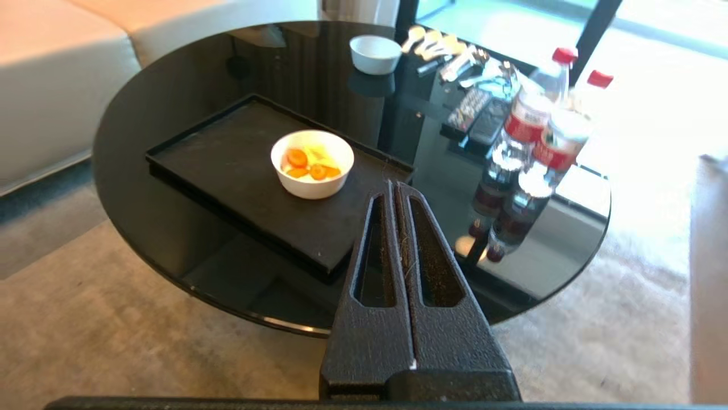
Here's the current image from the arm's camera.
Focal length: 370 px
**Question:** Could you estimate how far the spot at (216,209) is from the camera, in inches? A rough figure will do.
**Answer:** 20 inches

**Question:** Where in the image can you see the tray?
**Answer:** (227,164)

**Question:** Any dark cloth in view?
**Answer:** no

